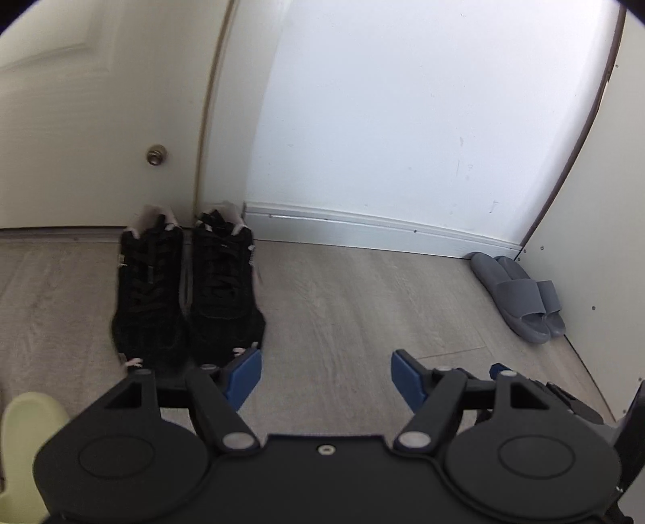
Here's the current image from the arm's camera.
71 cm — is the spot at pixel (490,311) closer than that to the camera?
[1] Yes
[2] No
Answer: [1] Yes
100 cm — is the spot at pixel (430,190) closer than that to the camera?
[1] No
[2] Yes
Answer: [2] Yes
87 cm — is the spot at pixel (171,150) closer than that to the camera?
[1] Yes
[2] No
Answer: [1] Yes
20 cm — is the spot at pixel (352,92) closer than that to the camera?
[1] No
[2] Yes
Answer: [1] No
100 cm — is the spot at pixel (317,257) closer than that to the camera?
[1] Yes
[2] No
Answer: [1] Yes
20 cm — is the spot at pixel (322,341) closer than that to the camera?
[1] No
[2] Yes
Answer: [1] No
